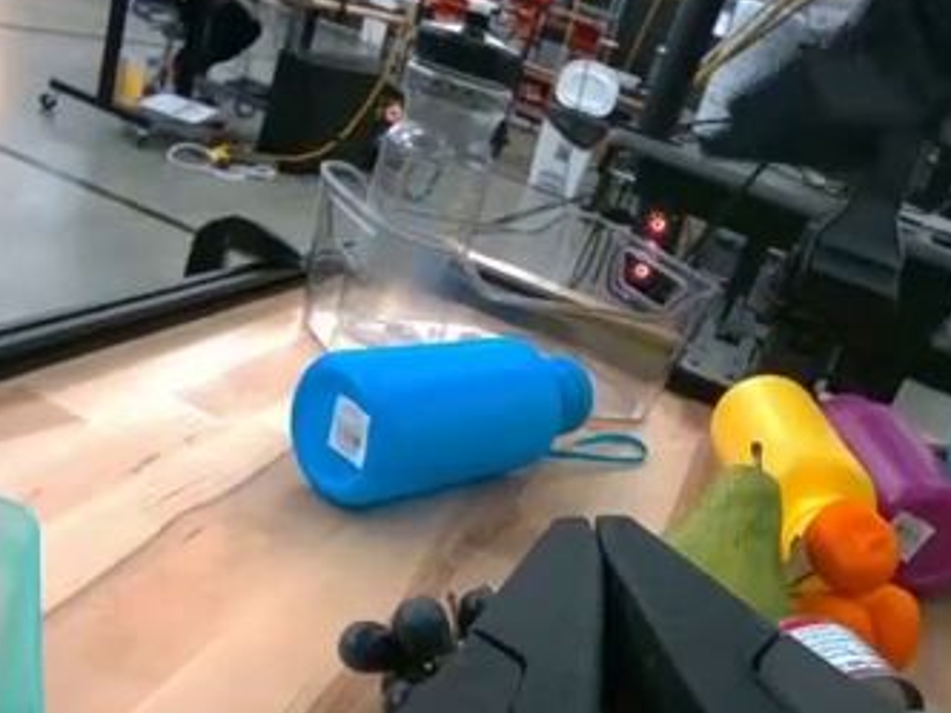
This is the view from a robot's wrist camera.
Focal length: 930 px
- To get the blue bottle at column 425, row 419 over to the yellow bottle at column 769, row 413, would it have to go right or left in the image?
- right
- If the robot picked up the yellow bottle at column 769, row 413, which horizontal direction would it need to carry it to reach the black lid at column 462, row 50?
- left
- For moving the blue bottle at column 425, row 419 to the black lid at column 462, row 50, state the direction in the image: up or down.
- up
